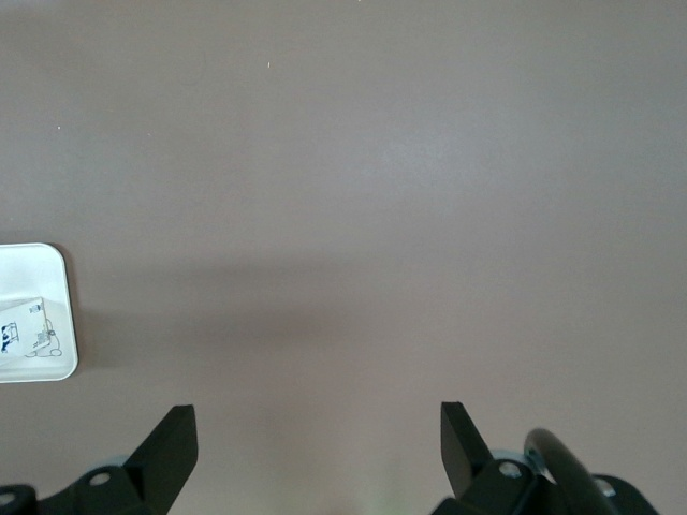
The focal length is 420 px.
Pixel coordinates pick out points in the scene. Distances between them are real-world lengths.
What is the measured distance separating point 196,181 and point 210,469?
1.537ft

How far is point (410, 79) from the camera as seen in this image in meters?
0.593

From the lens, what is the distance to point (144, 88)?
0.602 meters

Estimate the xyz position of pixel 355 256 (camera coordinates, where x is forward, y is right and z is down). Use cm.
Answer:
(63.0, 1.5, -0.3)

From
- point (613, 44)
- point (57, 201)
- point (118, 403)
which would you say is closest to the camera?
point (613, 44)

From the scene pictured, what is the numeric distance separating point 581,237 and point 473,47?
1.050 ft

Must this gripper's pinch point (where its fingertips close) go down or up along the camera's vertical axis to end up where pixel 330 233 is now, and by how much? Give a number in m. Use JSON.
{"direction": "up", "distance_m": 0.099}

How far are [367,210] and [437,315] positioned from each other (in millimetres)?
194

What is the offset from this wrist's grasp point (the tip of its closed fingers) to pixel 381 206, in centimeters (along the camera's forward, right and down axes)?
(45.5, 6.3, -13.8)

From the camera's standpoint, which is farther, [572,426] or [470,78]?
[572,426]

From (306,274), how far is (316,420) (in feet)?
0.784

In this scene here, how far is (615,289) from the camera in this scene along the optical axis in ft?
2.063

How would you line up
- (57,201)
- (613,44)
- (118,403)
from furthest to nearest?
(118,403), (57,201), (613,44)

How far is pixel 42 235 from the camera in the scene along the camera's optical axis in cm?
63.4

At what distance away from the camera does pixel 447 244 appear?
624mm

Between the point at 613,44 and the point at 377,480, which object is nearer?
the point at 613,44

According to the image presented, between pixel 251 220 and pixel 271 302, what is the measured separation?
128 mm

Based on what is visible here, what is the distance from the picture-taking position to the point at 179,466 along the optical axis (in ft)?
0.439

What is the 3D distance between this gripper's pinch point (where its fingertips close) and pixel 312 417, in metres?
0.541

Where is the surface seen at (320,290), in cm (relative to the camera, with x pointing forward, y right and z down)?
(63.8, -3.9, 4.7)

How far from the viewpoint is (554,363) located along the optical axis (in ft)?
2.122

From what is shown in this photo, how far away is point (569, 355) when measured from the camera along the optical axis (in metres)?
0.645

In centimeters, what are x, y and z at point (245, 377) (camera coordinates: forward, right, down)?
(65.9, -16.0, 18.8)

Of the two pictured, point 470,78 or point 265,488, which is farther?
point 265,488

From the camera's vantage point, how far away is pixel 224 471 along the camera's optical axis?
2.240 ft

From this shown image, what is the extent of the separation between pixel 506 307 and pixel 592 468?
311 mm

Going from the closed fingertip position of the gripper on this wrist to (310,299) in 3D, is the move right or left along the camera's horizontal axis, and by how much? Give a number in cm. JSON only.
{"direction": "left", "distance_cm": 4.4}
